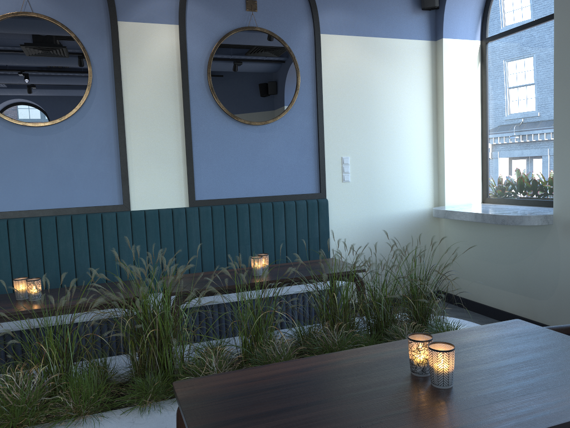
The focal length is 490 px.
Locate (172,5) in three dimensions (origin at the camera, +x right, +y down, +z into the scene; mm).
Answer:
(-938, -1736, 4110)

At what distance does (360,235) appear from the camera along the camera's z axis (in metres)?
4.87

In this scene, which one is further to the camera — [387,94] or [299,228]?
[387,94]

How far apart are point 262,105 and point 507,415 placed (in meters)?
3.56

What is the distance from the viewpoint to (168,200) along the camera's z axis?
165 inches

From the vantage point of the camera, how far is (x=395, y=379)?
1.54m

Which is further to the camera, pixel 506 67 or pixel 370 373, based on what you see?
pixel 506 67

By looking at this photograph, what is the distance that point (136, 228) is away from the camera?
4048 mm

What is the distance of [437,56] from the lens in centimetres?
503

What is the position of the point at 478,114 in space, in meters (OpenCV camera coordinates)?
(2.02, -1.04, 5.15)

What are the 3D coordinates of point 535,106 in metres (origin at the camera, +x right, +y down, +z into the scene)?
(2.31, -0.99, 4.54)

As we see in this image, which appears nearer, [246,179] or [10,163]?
[10,163]

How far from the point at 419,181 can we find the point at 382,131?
663mm

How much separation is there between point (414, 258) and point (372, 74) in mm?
2745

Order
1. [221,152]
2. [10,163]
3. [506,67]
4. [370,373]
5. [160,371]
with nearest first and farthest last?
[370,373]
[160,371]
[10,163]
[221,152]
[506,67]

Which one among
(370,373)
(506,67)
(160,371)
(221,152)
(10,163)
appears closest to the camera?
(370,373)

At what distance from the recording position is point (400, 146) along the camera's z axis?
4966 mm

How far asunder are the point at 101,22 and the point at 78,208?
1.49m

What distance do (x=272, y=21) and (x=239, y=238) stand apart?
77.1 inches

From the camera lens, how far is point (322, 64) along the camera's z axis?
461cm

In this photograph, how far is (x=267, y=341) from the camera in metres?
2.30

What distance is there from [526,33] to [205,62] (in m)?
2.97

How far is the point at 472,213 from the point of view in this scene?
4.28 metres
